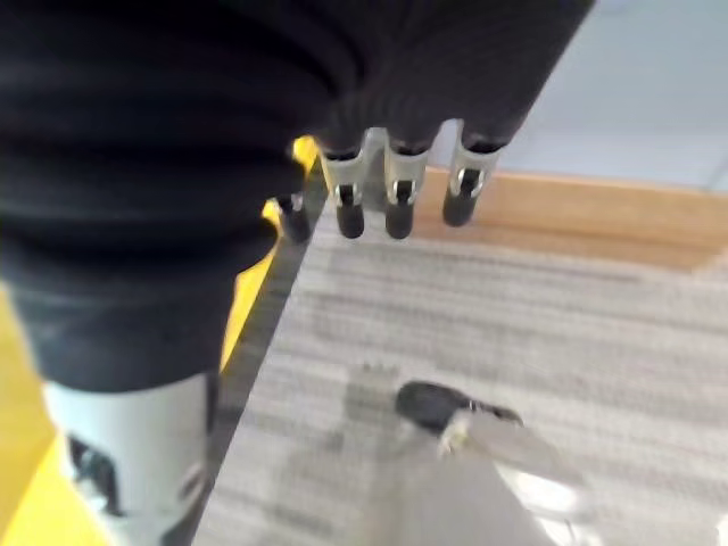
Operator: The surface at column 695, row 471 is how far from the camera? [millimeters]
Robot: About 486 mm.
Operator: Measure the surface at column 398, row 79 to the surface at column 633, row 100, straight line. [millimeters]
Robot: About 431 mm.
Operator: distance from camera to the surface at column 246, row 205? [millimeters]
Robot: About 64 mm.
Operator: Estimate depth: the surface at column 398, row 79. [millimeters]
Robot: About 71 mm.
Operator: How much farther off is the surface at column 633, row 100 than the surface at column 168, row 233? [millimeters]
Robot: About 306 mm.
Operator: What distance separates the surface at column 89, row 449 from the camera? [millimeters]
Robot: About 69 mm.
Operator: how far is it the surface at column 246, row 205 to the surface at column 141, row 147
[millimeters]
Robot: About 18 mm.
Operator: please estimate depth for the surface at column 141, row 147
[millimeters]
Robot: About 51 mm.
